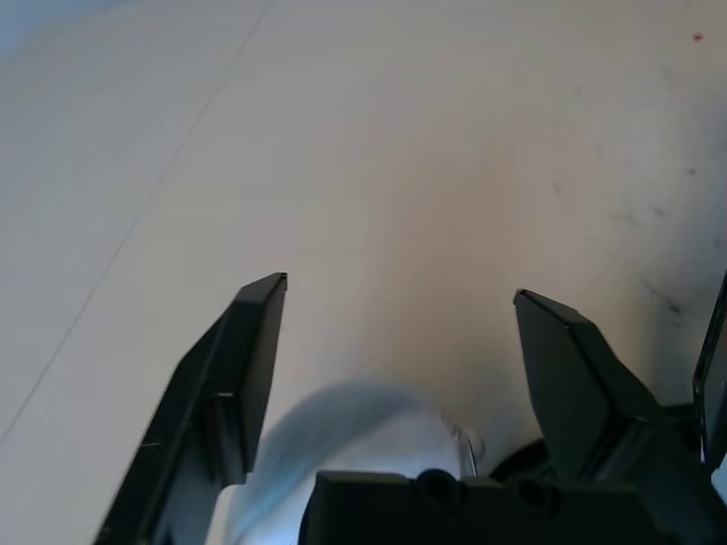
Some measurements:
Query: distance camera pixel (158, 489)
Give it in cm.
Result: 6.1 cm
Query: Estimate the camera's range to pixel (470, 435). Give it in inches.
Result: 7.5 in
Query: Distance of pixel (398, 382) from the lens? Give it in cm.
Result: 21.3 cm
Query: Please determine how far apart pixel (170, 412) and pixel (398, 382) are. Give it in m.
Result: 0.151 m
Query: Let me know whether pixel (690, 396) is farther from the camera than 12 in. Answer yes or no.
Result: No
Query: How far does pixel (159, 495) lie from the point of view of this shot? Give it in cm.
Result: 6.1 cm
